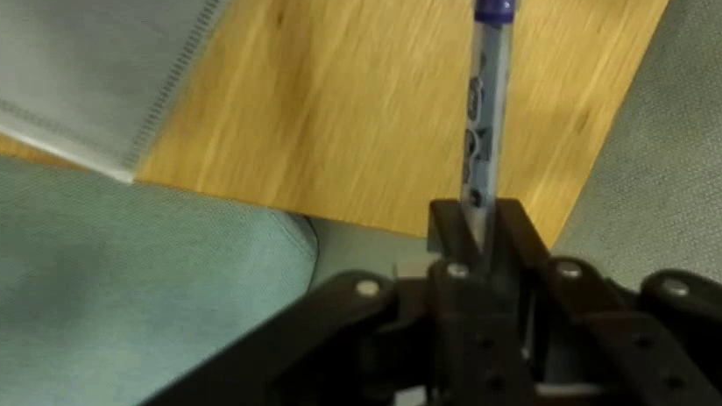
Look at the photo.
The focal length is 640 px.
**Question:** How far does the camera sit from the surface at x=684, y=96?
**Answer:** 0.33m.

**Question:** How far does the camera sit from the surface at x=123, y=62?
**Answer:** 0.17m.

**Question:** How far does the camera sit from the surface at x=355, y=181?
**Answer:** 0.23m.

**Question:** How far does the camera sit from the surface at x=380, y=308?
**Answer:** 0.12m.

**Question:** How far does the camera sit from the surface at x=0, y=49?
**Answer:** 0.16m.

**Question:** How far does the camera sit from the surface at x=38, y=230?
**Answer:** 0.46m.

